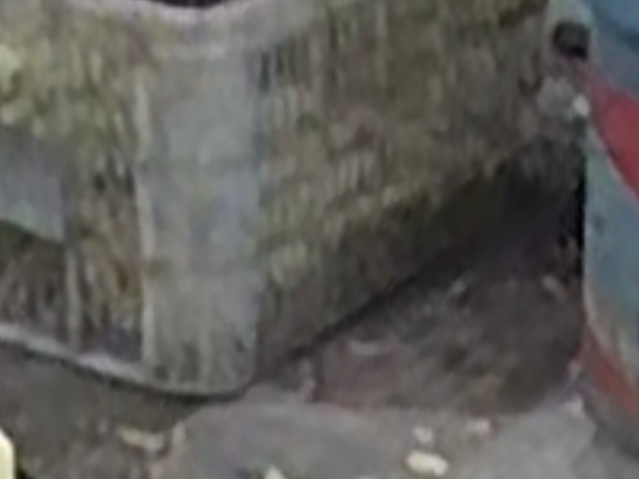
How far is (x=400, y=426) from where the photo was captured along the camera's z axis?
1449mm

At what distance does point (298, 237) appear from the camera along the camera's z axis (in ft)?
4.92

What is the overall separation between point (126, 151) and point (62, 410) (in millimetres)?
215

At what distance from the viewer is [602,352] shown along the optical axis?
144.7cm

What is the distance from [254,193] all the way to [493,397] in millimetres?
209

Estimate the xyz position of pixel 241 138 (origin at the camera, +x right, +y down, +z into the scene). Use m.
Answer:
(-0.050, -0.064, 1.421)

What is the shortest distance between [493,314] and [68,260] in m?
0.30

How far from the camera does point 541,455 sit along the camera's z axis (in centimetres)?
139.8

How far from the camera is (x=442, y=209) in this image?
163.8cm

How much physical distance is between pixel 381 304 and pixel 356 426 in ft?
0.51

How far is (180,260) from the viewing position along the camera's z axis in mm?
1446

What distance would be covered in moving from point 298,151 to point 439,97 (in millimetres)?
173

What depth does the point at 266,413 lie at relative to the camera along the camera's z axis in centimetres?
150.4

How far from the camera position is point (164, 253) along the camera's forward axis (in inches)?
57.06

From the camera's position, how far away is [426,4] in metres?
1.56

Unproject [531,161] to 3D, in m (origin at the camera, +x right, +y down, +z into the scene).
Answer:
(0.164, -0.061, 1.692)

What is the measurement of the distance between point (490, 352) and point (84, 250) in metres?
0.28

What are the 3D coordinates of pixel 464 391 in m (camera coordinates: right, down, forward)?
(0.098, 0.103, 1.475)
